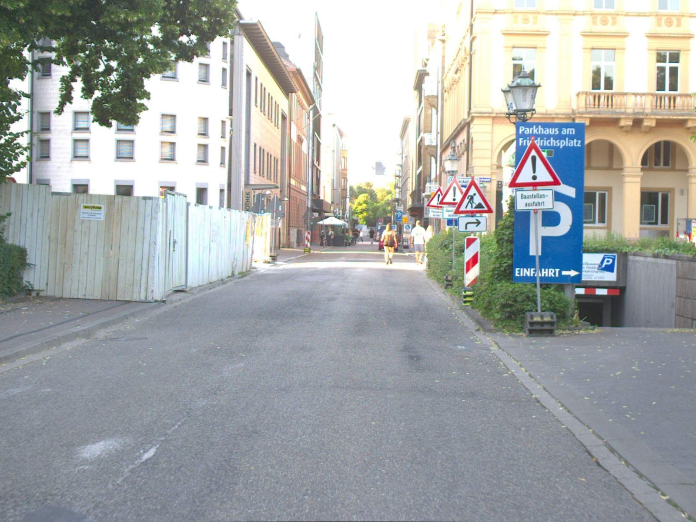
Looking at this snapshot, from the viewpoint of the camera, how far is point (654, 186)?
7323cm

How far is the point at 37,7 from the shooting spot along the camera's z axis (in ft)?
74.6

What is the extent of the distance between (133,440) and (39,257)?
699 inches

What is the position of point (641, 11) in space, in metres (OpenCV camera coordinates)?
(14.36, -12.15, 73.08)

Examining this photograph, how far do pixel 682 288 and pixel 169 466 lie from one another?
25.6 m

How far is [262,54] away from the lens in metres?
76.4

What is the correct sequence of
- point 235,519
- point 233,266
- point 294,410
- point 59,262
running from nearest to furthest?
point 235,519, point 294,410, point 59,262, point 233,266

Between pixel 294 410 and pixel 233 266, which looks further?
pixel 233 266

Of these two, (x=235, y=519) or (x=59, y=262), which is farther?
(x=59, y=262)

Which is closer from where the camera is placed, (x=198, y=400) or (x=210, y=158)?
(x=198, y=400)

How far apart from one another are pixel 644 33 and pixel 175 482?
67.0 metres

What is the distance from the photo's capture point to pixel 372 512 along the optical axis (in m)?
8.35

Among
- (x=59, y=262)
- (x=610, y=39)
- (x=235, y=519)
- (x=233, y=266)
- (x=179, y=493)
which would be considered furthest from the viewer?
(x=610, y=39)

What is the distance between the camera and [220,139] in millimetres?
67680

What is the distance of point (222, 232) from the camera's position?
1508 inches

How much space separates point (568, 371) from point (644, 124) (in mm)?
56966

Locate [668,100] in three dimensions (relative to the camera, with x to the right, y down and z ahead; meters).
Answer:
(15.56, -7.73, 72.37)

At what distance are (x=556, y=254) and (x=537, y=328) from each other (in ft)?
4.19

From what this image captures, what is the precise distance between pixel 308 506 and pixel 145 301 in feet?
66.5

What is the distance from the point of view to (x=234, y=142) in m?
68.8

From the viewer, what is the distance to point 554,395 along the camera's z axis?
48.8 ft

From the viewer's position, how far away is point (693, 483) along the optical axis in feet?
31.2

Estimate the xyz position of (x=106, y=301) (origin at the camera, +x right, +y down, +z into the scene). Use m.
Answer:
(-4.53, 0.75, 27.92)
